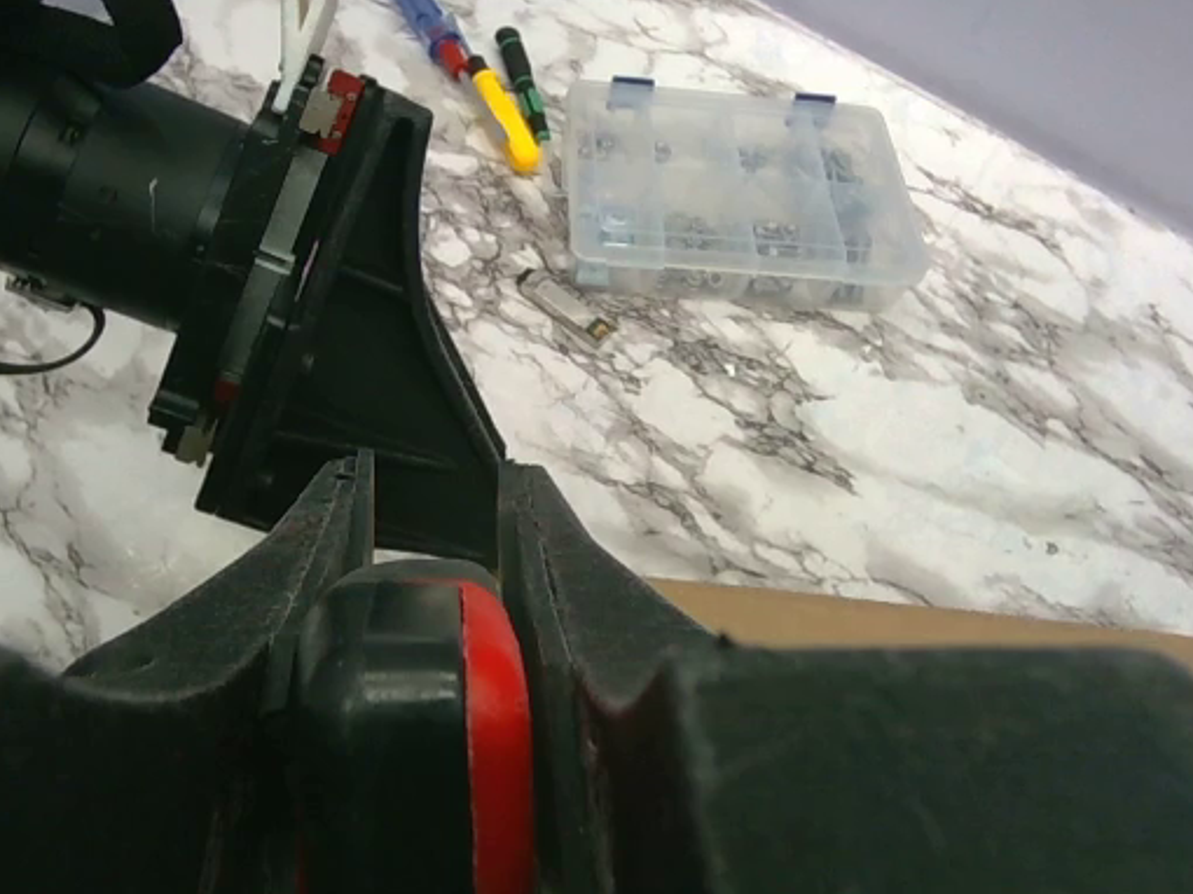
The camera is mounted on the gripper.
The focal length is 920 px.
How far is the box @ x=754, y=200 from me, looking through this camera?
20.5in
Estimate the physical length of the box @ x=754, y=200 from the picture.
8.0in
